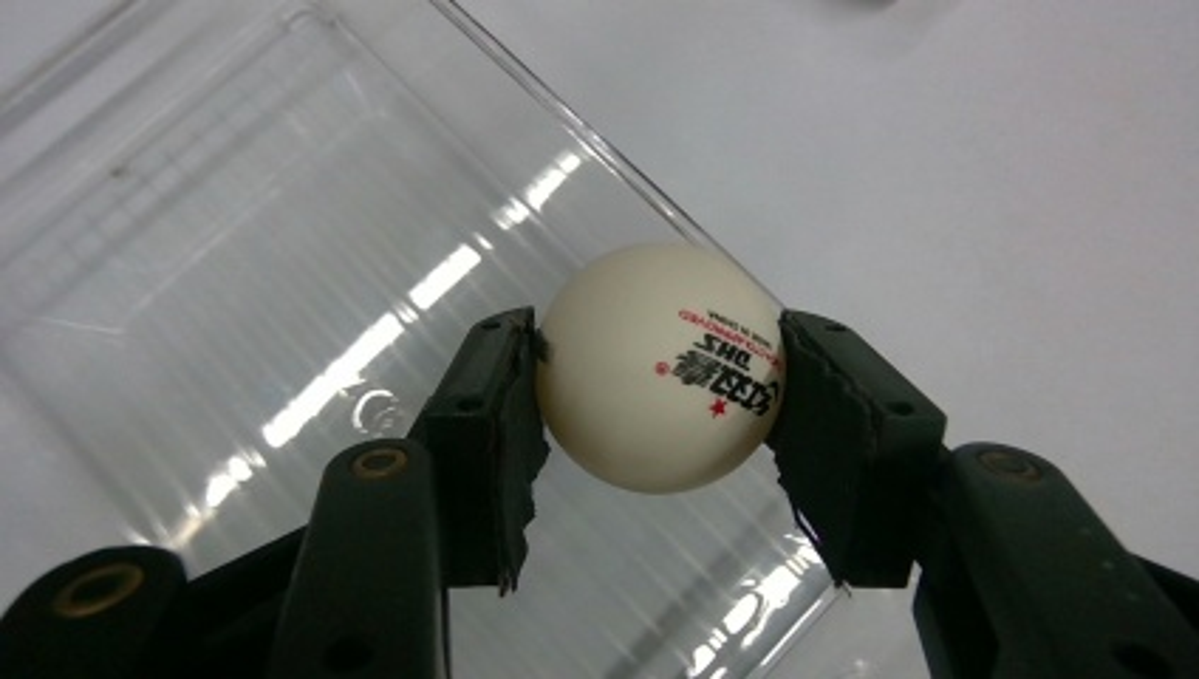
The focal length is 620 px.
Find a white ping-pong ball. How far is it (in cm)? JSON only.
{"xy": [660, 363], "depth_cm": 8.6}
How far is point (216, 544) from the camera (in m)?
0.179
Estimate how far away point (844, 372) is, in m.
0.081
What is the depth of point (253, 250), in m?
0.192
